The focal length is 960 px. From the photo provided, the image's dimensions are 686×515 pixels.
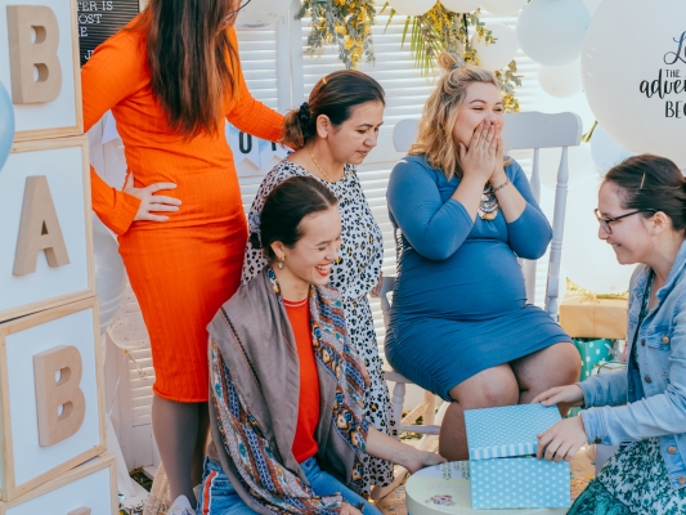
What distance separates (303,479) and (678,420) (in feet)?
2.41

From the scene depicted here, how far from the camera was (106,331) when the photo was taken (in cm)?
264

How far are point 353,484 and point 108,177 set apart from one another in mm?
1260

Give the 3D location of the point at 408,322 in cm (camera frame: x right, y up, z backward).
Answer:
(17, -17, -254)

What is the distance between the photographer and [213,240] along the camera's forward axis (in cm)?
228

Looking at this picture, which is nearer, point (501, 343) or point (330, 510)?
point (330, 510)

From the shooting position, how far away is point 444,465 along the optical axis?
1.91m

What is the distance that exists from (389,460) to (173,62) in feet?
3.22

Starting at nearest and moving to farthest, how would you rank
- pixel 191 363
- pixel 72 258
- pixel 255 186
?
pixel 72 258 → pixel 191 363 → pixel 255 186

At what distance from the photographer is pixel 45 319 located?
173cm

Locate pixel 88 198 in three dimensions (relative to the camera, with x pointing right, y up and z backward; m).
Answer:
(-0.48, 0.11, -1.83)

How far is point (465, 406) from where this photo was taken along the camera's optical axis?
233cm

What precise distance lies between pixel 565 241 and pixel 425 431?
3.72 feet

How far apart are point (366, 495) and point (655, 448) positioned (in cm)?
69

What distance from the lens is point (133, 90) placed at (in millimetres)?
2131

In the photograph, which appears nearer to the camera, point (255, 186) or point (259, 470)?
point (259, 470)

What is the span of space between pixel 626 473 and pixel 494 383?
45 centimetres

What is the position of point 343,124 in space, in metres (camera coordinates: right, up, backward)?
(0.00, 0.32, -2.31)

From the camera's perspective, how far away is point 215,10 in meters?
2.12

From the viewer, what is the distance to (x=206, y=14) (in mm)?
2115

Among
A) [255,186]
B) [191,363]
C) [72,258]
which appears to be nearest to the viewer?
[72,258]

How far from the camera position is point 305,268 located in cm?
200
